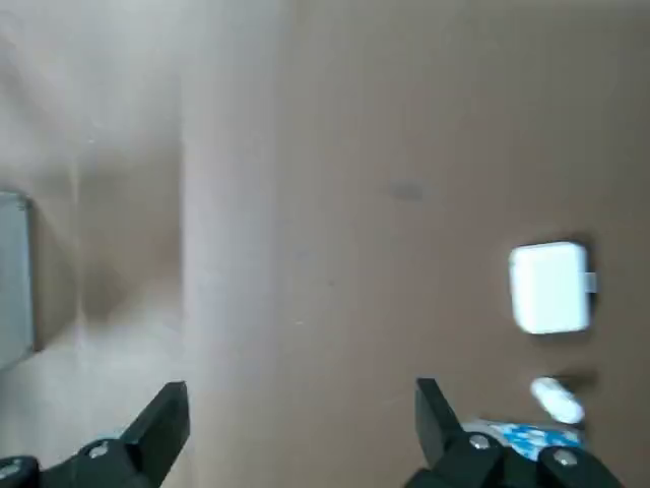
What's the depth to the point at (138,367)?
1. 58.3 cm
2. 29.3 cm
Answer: 1.
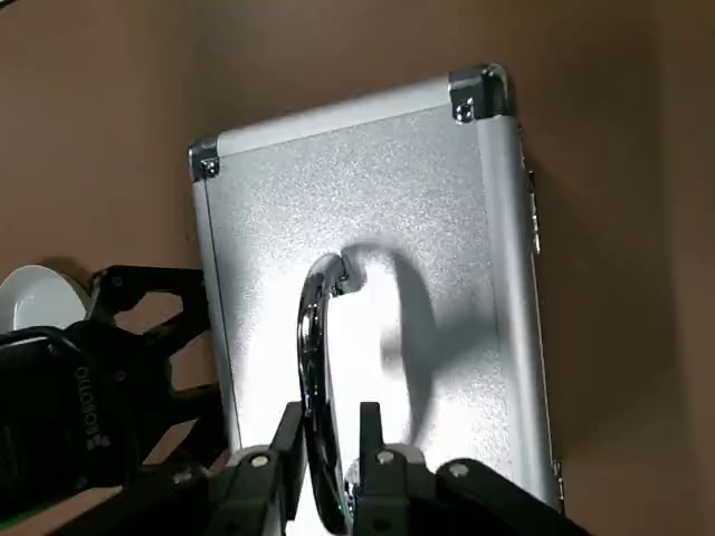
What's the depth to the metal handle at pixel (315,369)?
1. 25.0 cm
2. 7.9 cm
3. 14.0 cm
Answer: 3.
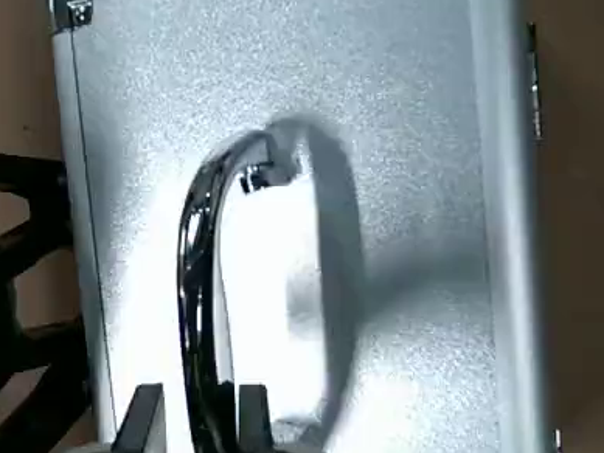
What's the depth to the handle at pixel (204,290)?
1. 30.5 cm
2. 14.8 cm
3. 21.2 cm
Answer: 2.
